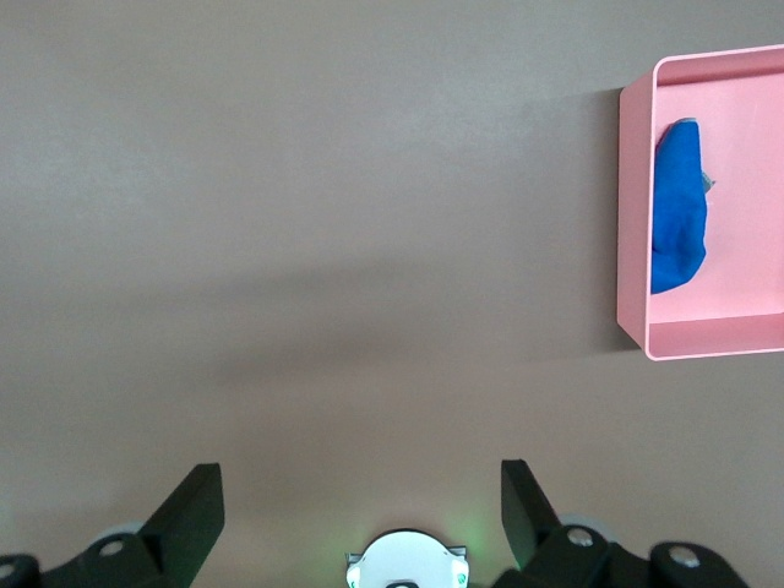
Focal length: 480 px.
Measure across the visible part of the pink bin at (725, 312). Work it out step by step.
Real span: about 32.4 cm
Edges: (700, 54), (700, 355)
Span in the image = 355 - 54 = 301 px
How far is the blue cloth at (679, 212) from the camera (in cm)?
57.3
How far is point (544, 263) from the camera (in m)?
0.62
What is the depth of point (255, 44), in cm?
56.9
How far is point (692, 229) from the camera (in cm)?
56.1
